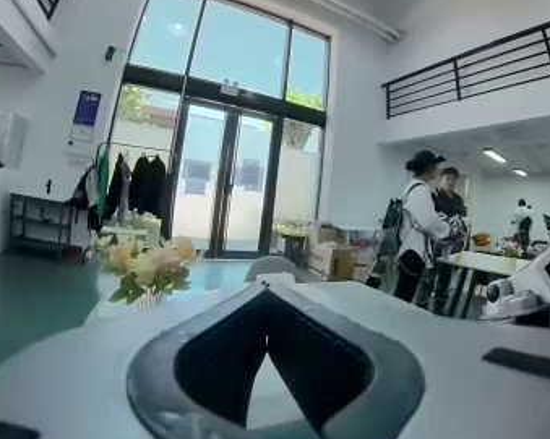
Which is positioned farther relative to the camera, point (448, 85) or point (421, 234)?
point (448, 85)

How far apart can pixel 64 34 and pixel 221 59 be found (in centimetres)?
243.6

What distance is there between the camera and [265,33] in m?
3.579

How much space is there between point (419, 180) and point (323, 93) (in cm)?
331.6

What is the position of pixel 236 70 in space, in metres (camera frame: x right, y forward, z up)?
(-0.642, 3.477, 2.431)

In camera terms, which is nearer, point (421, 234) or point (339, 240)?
point (421, 234)

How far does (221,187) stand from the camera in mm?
3673

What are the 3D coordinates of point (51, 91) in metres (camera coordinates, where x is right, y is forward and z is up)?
(-2.917, 2.161, 1.506)

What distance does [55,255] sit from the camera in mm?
2486

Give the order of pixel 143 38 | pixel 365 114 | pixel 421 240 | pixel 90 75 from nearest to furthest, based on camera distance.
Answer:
pixel 421 240, pixel 90 75, pixel 143 38, pixel 365 114

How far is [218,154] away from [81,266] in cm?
242.0

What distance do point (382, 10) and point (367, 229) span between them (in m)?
4.824

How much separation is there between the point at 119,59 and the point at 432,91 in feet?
16.692

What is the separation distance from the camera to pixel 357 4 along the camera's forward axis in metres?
3.682

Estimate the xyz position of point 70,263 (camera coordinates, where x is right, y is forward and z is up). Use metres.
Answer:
(-2.438, 2.473, -0.638)

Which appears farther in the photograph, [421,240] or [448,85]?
[448,85]

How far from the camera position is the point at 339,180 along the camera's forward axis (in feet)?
13.767

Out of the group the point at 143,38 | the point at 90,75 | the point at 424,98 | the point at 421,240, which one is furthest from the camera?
the point at 424,98

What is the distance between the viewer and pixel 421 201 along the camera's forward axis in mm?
1589

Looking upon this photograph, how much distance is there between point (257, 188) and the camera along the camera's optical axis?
393.8 cm

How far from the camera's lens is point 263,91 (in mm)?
3718

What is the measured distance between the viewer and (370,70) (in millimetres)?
4270

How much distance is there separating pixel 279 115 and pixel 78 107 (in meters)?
3.053
